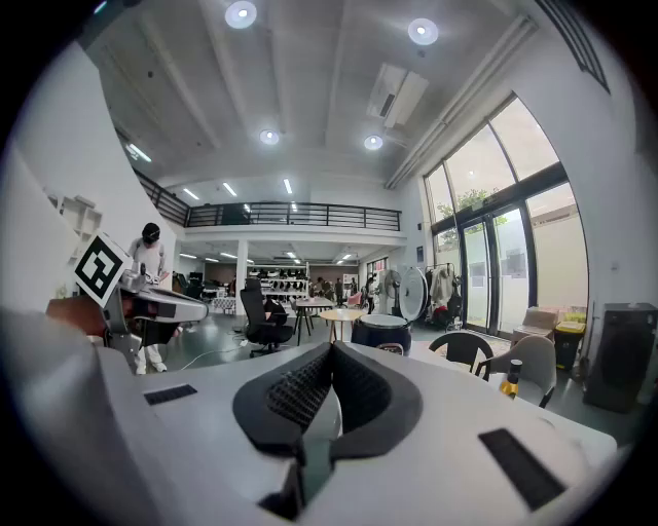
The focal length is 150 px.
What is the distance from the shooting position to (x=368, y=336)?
63.1 centimetres

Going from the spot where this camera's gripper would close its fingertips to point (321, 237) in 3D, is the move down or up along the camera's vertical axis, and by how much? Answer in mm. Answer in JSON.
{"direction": "up", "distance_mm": 1112}

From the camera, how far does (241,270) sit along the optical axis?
553.0 cm

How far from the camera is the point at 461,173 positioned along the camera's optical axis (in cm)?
328.0

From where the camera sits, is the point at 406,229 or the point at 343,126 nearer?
the point at 343,126

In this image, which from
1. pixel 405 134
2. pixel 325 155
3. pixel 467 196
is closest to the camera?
pixel 467 196

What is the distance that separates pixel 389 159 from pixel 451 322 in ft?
21.034

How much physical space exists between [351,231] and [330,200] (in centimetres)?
162.1

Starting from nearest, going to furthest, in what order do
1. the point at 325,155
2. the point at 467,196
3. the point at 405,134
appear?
the point at 467,196 → the point at 405,134 → the point at 325,155

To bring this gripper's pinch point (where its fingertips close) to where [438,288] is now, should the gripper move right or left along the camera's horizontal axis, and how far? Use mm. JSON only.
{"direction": "right", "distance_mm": 2799}

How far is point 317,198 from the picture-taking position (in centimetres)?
600.4

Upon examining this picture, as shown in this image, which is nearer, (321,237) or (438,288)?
(438,288)

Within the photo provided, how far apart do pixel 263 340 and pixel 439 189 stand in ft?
20.570

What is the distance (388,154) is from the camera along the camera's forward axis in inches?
211.24

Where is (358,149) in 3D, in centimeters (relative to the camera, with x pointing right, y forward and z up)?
(105.7, 528.5, 464.7)

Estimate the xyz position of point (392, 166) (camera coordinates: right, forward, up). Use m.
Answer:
(2.613, 5.823, 4.317)

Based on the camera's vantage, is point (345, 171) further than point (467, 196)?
Yes

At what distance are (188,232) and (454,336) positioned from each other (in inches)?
358.11

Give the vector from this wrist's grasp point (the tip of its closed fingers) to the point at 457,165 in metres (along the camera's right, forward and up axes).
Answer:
(3.686, 3.271, 3.026)

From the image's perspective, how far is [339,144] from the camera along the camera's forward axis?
5078 mm

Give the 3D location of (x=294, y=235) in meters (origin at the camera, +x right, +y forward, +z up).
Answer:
(-1.345, 5.562, 1.142)

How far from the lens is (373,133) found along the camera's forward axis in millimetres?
4443

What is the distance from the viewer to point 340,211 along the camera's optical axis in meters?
5.985

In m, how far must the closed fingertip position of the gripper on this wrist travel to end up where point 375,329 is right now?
0.595

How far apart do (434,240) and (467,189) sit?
191.5 cm

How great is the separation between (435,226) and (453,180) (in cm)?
156.6

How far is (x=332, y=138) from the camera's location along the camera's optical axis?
4.802 m
